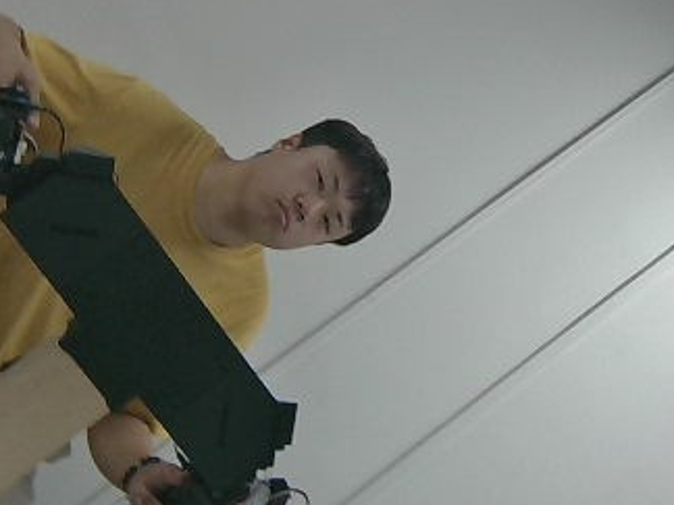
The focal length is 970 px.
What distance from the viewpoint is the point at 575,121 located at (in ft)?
8.494

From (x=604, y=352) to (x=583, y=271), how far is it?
24.7 centimetres

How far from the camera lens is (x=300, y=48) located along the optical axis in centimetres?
241.9

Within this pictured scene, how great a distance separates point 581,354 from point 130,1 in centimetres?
153.2

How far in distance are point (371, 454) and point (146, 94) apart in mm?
1357

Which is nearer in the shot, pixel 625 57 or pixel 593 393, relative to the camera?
pixel 625 57

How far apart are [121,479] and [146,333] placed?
441 millimetres

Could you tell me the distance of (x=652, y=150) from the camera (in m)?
2.641

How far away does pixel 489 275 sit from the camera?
103.53 inches

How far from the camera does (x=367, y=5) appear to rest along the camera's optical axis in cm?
242.5

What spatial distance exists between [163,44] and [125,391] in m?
1.387

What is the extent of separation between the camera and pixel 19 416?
114.6 centimetres

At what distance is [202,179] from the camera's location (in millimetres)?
1612

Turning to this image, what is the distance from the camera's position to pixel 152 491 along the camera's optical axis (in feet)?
4.543

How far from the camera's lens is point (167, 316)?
1.146 metres

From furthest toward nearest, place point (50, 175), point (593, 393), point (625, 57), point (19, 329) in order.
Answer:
point (593, 393)
point (625, 57)
point (19, 329)
point (50, 175)

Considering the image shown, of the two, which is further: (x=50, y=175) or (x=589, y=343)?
(x=589, y=343)

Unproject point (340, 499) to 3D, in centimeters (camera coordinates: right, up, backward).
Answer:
(1.3, -65.8, -267.1)

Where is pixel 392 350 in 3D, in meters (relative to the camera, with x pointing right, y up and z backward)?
(0.149, -0.260, -2.622)

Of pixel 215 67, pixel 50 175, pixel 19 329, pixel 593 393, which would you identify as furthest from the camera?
pixel 593 393

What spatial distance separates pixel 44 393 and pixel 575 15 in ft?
6.115

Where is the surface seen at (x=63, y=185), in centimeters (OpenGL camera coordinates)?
(-30.2, 7.5, -110.5)

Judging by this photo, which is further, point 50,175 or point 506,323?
point 506,323
